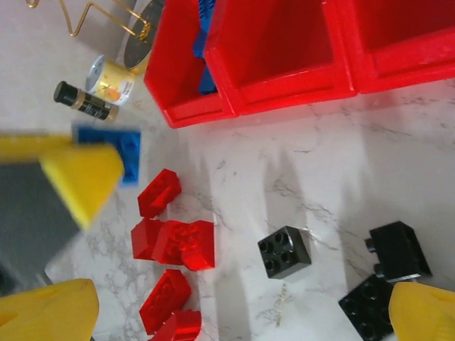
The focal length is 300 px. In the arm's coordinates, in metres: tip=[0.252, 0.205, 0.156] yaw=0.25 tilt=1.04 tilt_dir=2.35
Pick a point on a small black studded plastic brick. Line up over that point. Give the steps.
Small black studded plastic brick: at (394, 242)
Where the gripper would land: (377, 302)
Gap right in the image: about 0.018 m
Gap up in the image: about 0.031 m
Image right, in the arm's axes = (cos(yaw), sin(yaw)) = (cos(0.25), sin(0.25)) = (0.969, 0.247)
Image up, in the arm's axes = (-sin(yaw), cos(yaw)) = (-0.247, 0.969)
Move = gap right * image right + gap up * image up = 0.018 * (0.969, 0.247) + 0.031 * (-0.247, 0.969) = (0.010, 0.034) m
New position = tip + move = (0.252, 0.205) + (0.010, 0.034) = (0.262, 0.239) m
Length of the move = sqrt(0.010^2 + 0.034^2) = 0.035 m
Already lined up (within 0.02 m)? 0.035 >= 0.02, so no
